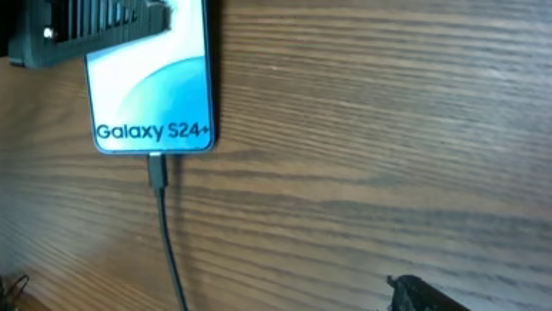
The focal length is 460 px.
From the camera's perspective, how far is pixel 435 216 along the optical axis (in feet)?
0.724

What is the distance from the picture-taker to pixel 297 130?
9.86 inches

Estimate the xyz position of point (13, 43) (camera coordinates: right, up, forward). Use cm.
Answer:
(-14.0, 6.0, 22.7)

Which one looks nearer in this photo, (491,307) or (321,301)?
(491,307)

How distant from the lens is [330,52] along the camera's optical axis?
236 mm

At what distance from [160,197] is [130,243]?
0.058m

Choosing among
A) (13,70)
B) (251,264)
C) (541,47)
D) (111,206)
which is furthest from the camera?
(13,70)

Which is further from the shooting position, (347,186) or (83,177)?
(83,177)

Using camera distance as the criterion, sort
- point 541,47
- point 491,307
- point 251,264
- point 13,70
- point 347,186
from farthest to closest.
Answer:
point 13,70, point 251,264, point 347,186, point 491,307, point 541,47

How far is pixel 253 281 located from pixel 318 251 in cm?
4.9

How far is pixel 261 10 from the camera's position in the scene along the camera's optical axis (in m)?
0.253

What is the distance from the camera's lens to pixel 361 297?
24.4 centimetres

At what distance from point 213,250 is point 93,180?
4.83 inches

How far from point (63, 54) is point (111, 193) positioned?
132 millimetres

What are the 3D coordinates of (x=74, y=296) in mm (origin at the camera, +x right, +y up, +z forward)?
(-169, -119, 376)

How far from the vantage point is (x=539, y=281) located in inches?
8.02

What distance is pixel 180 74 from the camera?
0.858 feet

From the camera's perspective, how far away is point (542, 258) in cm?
20.2

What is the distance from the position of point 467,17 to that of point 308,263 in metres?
0.141

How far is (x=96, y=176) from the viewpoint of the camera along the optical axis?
13.51 inches

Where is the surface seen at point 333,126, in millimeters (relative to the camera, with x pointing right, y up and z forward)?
(28, 15, 240)

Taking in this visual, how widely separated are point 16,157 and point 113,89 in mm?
208

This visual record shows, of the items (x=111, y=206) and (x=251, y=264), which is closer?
(x=251, y=264)
